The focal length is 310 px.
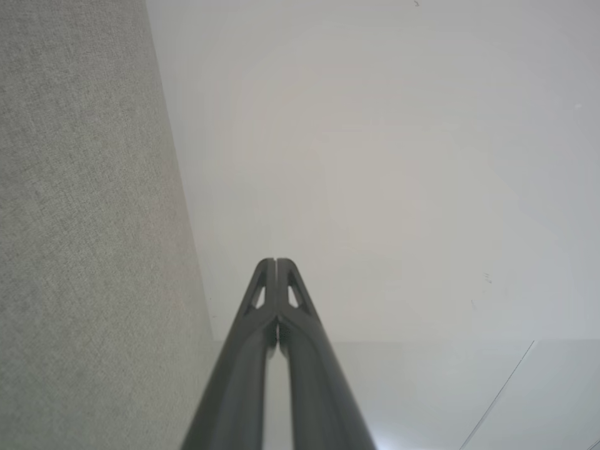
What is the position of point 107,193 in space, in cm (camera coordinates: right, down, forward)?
(-14.1, -2.3, 21.7)

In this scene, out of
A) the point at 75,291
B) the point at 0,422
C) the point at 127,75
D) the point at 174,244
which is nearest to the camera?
the point at 0,422

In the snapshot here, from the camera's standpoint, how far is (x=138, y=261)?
10.39 inches

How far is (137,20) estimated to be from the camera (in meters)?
0.275

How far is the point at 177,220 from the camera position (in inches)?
14.58

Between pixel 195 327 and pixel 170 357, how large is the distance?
0.343ft

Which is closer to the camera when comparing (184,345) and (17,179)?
(17,179)

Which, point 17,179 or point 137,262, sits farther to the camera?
point 137,262

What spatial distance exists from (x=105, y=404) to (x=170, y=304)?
0.127m

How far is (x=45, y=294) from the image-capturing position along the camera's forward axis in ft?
0.529

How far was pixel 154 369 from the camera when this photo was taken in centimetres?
29.9

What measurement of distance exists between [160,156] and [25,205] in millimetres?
184

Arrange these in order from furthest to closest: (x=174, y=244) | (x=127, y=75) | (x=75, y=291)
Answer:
(x=174, y=244)
(x=127, y=75)
(x=75, y=291)

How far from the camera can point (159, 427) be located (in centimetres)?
31.1

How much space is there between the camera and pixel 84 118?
193mm

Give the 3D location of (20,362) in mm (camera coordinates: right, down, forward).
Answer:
(-143, 71, 146)

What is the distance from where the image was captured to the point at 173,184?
1.185 ft

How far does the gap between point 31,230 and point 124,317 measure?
114 mm

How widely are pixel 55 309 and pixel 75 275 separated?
0.023 m

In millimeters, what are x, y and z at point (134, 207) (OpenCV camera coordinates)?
(-142, -15, 257)

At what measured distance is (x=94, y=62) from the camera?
0.667 feet

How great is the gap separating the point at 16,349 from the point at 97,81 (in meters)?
0.178

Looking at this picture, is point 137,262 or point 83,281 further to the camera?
point 137,262
